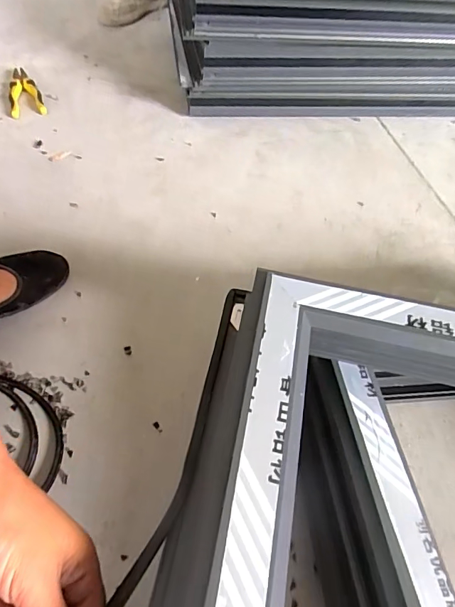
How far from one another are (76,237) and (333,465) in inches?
20.77

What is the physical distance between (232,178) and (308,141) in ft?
0.71

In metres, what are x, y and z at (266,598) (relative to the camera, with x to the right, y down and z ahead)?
(0.019, 0.147, 0.212)

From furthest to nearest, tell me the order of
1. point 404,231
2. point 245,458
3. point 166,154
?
point 166,154 → point 404,231 → point 245,458

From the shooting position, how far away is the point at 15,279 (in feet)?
1.82

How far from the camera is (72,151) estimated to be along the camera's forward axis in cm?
82.3

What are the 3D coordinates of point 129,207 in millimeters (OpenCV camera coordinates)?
(-176, -170, 744)

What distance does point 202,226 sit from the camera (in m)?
0.73

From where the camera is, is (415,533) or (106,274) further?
(106,274)

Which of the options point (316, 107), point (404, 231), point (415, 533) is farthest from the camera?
point (316, 107)

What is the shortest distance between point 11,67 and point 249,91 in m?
0.57

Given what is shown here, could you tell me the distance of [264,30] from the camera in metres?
0.79

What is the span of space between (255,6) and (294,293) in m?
0.67

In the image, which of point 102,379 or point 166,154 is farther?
point 166,154

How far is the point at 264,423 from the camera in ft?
0.87

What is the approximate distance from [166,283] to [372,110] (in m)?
0.64

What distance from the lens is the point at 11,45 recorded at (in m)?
1.05

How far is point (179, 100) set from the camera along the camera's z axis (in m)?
0.95

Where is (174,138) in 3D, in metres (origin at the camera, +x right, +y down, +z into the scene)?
(-0.111, -0.340, 0.873)

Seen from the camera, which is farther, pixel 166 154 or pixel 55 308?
pixel 166 154

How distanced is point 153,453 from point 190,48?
72.9 centimetres

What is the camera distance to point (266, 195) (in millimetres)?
774

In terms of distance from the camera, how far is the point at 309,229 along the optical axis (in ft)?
2.40
